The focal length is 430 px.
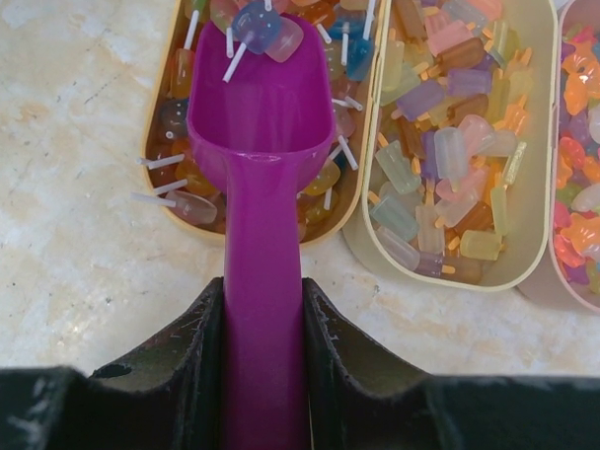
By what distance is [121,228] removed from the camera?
0.708 feet

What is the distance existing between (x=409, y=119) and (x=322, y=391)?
17.9 cm

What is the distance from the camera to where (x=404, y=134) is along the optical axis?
0.23 metres

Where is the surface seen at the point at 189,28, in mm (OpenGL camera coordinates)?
(-52, 93, -200)

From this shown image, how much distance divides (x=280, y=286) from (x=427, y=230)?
132 millimetres

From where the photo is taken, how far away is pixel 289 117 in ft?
0.65

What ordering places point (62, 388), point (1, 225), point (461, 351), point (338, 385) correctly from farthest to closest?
1. point (461, 351)
2. point (1, 225)
3. point (338, 385)
4. point (62, 388)

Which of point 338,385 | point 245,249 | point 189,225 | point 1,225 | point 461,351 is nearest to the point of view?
point 338,385

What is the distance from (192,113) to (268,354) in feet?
0.35

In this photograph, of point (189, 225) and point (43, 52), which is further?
point (43, 52)

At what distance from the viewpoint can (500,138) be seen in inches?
9.38

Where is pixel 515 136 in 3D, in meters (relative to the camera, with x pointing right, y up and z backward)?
(0.119, 0.049, -0.241)

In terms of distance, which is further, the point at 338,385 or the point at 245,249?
the point at 245,249

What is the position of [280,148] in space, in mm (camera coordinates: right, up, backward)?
(-9, 34, -193)

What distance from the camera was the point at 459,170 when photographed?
229 mm

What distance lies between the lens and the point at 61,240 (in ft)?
0.68

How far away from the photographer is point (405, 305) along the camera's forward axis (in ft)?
0.81

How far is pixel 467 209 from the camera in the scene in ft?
0.77

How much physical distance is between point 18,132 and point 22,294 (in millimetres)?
82

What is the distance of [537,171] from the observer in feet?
0.77

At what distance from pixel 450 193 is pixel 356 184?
0.06 metres

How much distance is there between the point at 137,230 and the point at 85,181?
0.121 ft
